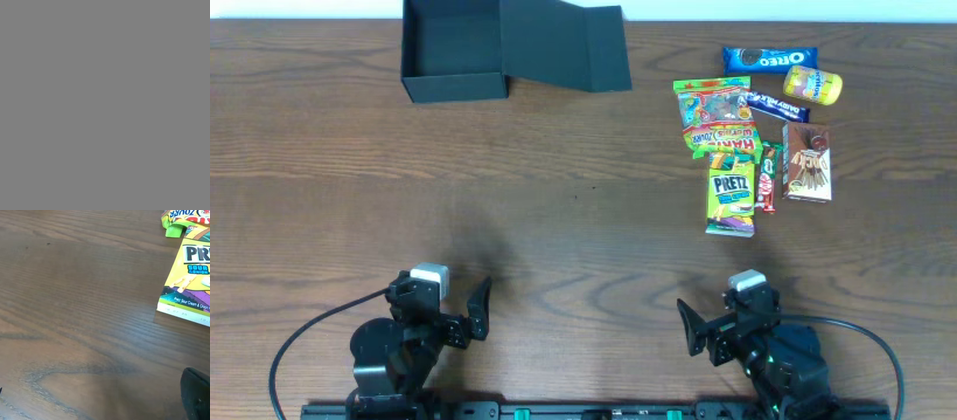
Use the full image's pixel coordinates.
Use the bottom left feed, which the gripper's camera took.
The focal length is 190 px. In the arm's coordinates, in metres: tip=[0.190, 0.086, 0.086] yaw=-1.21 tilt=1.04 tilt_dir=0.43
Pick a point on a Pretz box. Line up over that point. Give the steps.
Pretz box: pixel (208, 277)
Spot straight below the gripper: (98, 411)
Gap right in the image: about 0.128 m
Gap up in the image: about 0.126 m
Image right, in the arm's axes = (cos(yaw), sin(yaw)) = (cos(-1.21), sin(-1.21)) = (0.353, -0.936)
Image up, in the arm's axes = (-sin(yaw), cos(yaw)) = (0.936, 0.353)
Move = gap right * image right + gap up * image up = 0.128 * (0.353, -0.936) + 0.126 * (0.936, 0.353) = (0.163, -0.075) m
Goal = tip + move = (0.190, 0.086) + (0.163, -0.075) = (0.353, 0.011) m
Length of the move = sqrt(0.163^2 + (-0.075)^2) = 0.179 m
Lined up before the move (within 0.02 m)? 0.179 >= 0.02, so no
